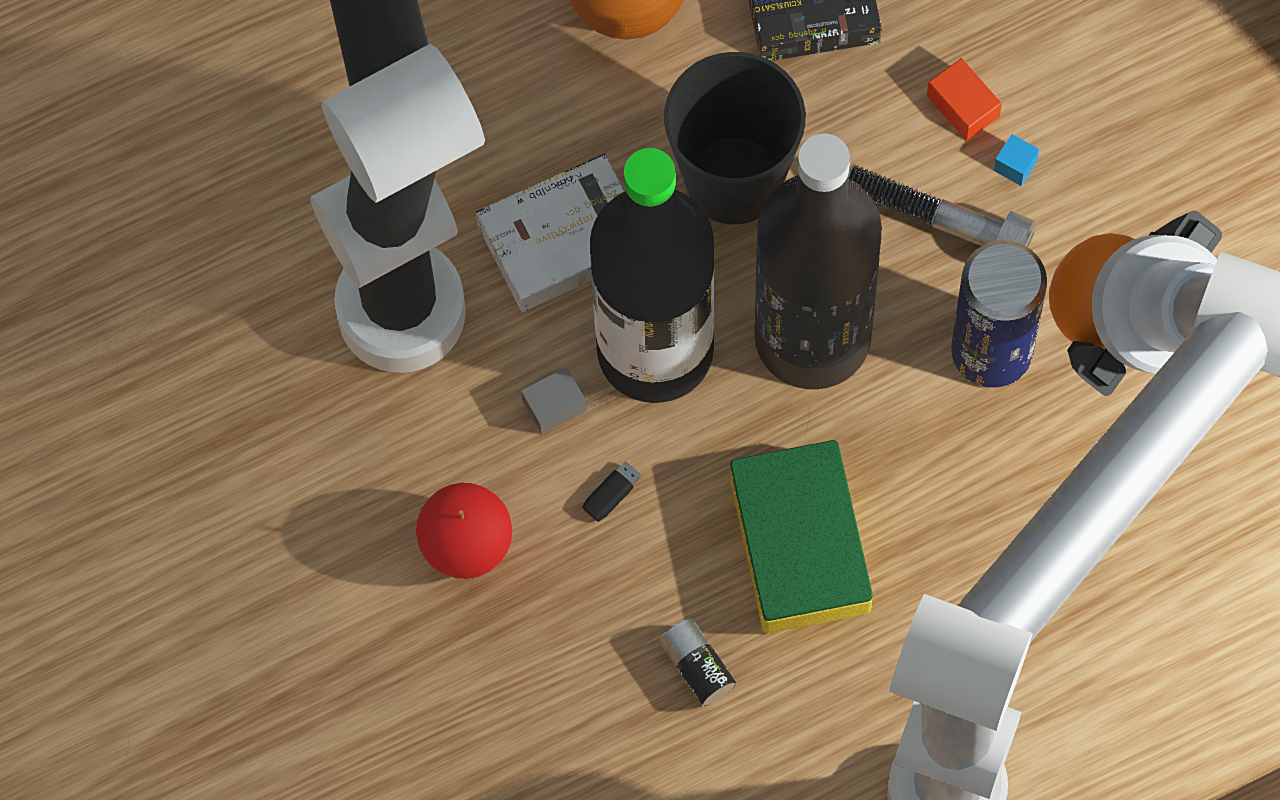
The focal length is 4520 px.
Estimate how far from the lens the bottle located at [653, 284] is. (Unit: meters) Use a full sentence. -> The distance from the camera to the bottle located at [653, 284] is 2.73 m.
What depth would a depth sensor at the camera report for the block located at [554, 400] in meters? Use a full sentence. -> The distance from the camera to the block located at [554, 400] is 2.90 m.
If I'm looking through this camera, how far away is the battery located at [697, 662] in meters? Use a full sentence. -> The battery located at [697, 662] appears at a camera distance of 2.83 m.
What's the depth to the cup located at [734, 132] in meters? Use a full sentence. -> The cup located at [734, 132] has a depth from the camera of 2.97 m.
So how far away from us is the point at [790, 424] in this picture in meters? Use a full sentence. -> The distance from the camera to the point at [790, 424] is 2.91 m.
Give the depth of the point at [364, 106] relative to the camera. (Unit: meters) Use a full sentence. -> By my estimate, the point at [364, 106] is 2.48 m from the camera.
Tell me the distance from the viewpoint to the point at [790, 564]. (Unit: meters) Use a full sentence. -> The distance from the camera to the point at [790, 564] comes out to 2.84 m.
